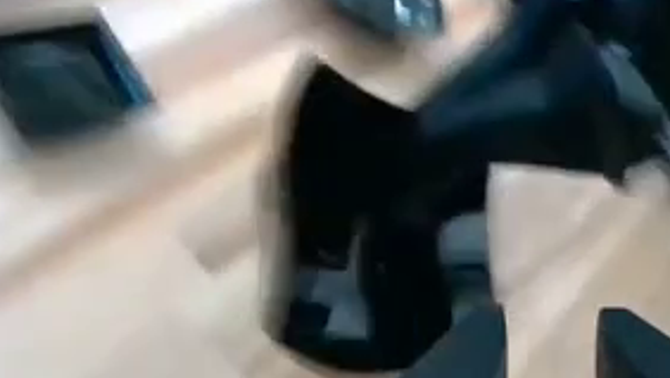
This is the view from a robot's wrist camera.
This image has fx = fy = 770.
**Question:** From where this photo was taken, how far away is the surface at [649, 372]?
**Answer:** approx. 7.8 centimeters

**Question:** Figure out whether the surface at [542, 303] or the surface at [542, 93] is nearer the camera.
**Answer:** the surface at [542, 93]

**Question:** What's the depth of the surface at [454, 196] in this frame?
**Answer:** approx. 25.7 centimeters

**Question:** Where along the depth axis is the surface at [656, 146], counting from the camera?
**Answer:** approx. 21.6 centimeters

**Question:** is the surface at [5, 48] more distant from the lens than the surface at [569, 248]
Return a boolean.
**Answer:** false

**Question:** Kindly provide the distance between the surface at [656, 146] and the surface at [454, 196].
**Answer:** approx. 7.0 centimeters

